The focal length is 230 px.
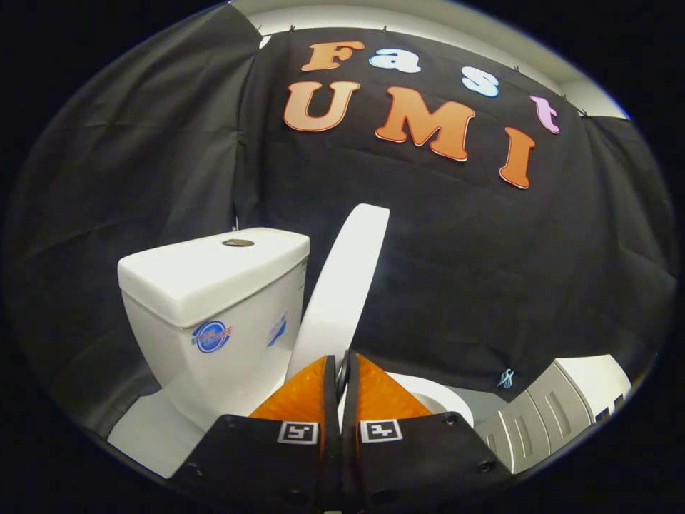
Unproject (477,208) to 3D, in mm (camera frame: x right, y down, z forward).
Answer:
(575, -242, 861)

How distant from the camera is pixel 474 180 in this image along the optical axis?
2.742 ft

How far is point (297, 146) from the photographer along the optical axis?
959 mm

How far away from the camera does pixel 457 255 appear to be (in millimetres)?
923

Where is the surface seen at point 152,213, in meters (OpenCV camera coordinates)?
(-0.771, -0.213, 0.703)

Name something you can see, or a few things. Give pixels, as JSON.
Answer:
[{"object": "toilet lid", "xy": [344, 278]}, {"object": "round flush button", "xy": [237, 243]}]

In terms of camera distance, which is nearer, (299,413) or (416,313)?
(299,413)

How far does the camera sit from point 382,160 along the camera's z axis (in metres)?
0.901

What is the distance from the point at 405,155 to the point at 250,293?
0.901 meters

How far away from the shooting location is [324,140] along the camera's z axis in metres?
0.930

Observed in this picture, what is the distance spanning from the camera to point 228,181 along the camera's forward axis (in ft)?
3.305

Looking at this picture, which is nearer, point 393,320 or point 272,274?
point 272,274

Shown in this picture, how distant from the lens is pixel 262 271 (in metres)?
0.276

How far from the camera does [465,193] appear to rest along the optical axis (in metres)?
0.859

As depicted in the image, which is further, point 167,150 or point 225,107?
point 225,107

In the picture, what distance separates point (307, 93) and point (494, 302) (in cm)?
147.4

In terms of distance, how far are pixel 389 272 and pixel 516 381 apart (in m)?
1.223

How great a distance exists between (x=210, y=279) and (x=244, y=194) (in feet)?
3.333
